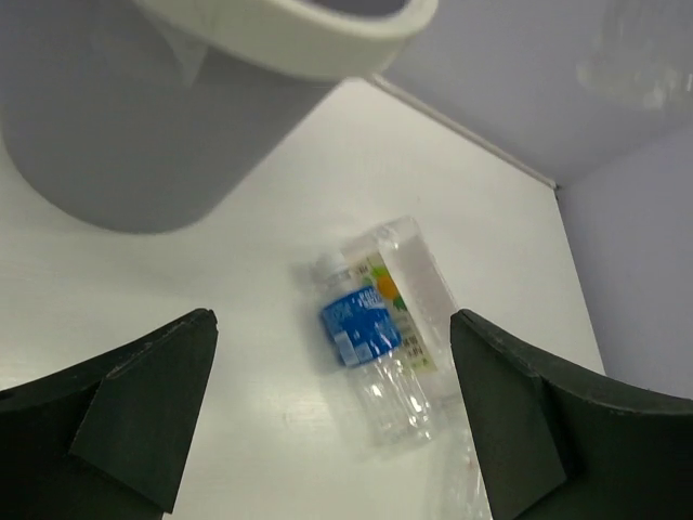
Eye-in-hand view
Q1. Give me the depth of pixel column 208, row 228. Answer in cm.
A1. 41.0cm.

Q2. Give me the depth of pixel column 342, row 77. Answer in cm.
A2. 19.8cm.

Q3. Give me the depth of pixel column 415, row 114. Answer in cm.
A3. 71.2cm.

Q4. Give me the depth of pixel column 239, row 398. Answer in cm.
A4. 37.0cm.

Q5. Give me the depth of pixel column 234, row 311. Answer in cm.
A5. 39.6cm.

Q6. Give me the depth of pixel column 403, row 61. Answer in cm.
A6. 69.2cm.

